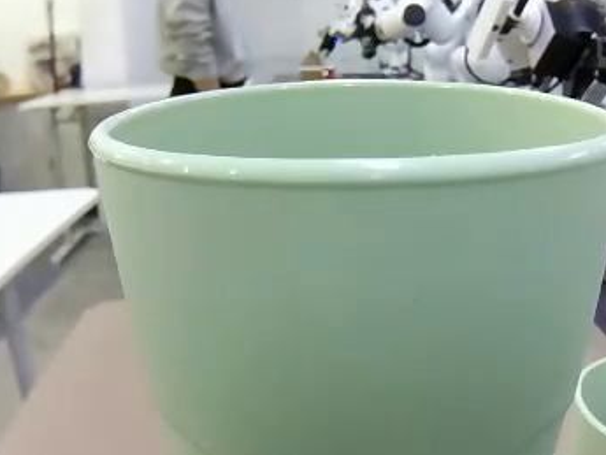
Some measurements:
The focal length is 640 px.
What distance is point (72, 37) from the camera at (feet)? A rough figure will do. Just the number. Answer: 14
For this image, is point (11, 160) less than 7 feet away from the camera? Answer: nope
How far is it from point (72, 37) over to point (403, 104) (feet)? A rough figure will do. Just the number. Answer: 15
In this picture, how far from the camera is point (109, 28) (feet)? A rough figure will do. Just the number. Answer: 11
Compare the depth of point (146, 324) and point (88, 264); which is closer to the camera? Answer: point (146, 324)
For this photo, is point (192, 429) or point (403, 104) closer to the camera? Answer: point (192, 429)
I want to know how far point (88, 264) is from point (192, 429). Answer in feet. A rough figure will do. Just the number. Answer: 11
